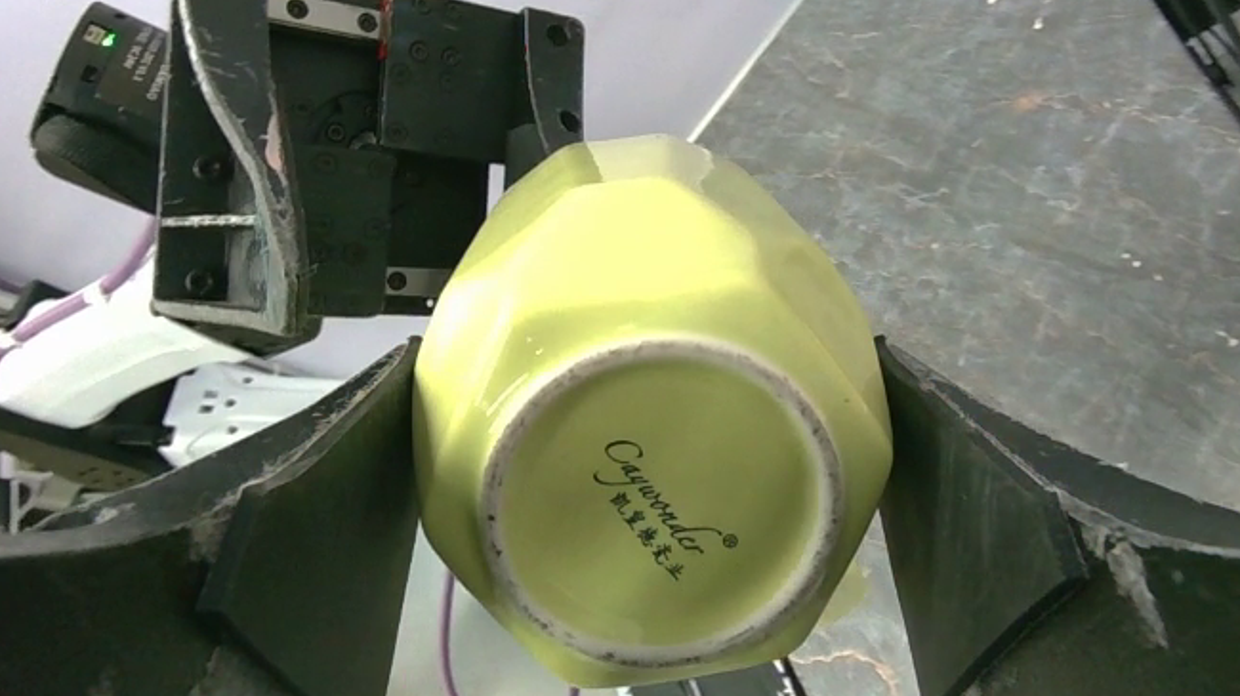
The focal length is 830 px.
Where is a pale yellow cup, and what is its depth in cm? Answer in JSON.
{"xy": [651, 426], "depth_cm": 10.5}
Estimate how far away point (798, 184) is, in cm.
63.3
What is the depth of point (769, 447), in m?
0.107
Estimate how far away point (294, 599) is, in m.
0.086
